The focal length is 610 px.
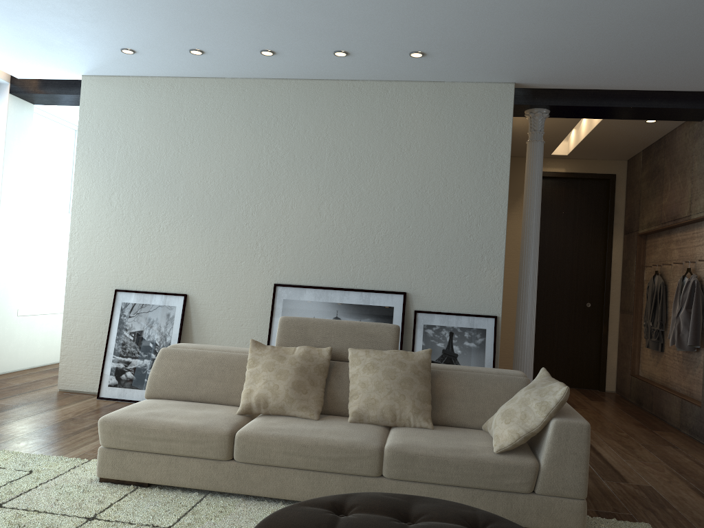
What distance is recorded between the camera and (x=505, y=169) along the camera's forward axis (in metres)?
5.23

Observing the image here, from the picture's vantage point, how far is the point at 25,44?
16.7 ft

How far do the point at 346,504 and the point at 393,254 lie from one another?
3213 millimetres

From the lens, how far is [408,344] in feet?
17.3

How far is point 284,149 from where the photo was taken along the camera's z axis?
18.1ft

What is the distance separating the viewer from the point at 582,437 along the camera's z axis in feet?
9.72

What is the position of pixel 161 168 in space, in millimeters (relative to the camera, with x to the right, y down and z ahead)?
(-1766, -891, 5665)

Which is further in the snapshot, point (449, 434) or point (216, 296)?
point (216, 296)

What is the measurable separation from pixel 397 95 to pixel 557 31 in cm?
158

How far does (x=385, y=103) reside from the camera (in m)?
5.39

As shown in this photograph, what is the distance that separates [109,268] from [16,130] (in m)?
2.01

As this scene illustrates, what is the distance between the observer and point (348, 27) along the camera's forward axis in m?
4.33

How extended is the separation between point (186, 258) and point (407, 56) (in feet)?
8.65

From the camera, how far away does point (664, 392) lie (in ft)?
20.2

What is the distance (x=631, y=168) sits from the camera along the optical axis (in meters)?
7.70

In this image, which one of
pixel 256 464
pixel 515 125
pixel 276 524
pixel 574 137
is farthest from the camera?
pixel 574 137

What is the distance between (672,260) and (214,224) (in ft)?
15.5

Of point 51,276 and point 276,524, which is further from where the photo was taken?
point 51,276

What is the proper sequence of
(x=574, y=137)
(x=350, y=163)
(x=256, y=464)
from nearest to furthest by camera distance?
(x=256, y=464) → (x=350, y=163) → (x=574, y=137)

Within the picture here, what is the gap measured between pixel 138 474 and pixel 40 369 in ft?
13.9

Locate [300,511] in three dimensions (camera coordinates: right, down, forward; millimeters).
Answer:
(-184, 889, 2188)

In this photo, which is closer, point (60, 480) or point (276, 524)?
point (276, 524)

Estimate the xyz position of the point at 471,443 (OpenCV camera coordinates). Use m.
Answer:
(0.63, 0.94, 3.21)
